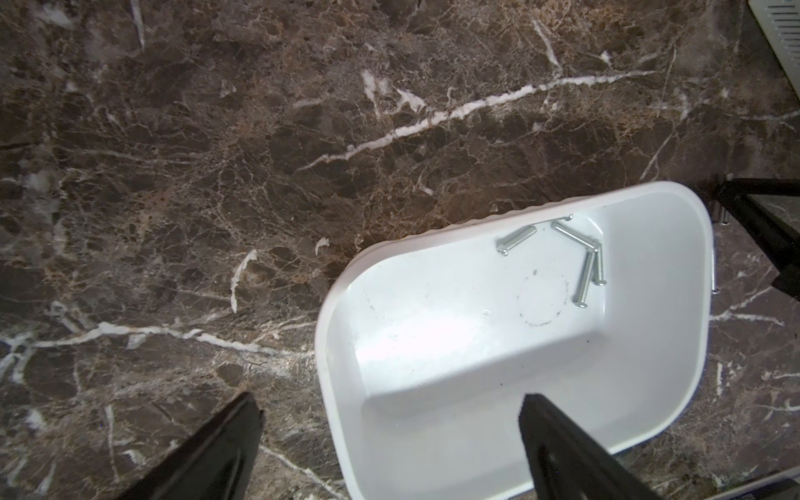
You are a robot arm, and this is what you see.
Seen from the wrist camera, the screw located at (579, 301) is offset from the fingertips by 15.8 cm right.
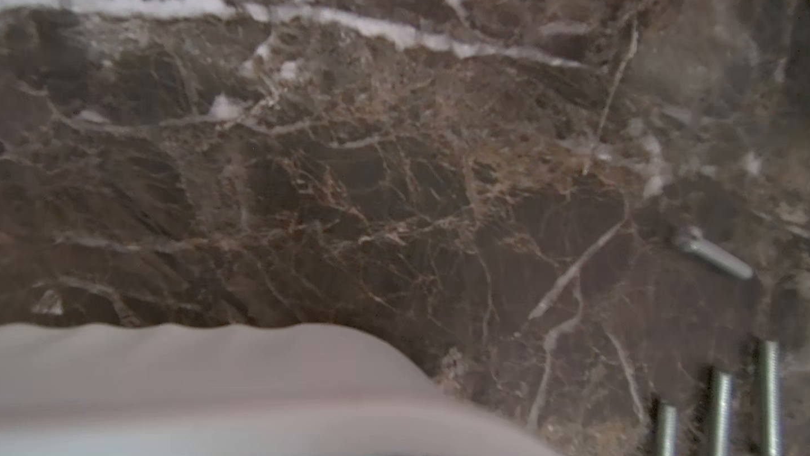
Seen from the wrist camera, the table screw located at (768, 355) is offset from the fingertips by 14.4 cm right.
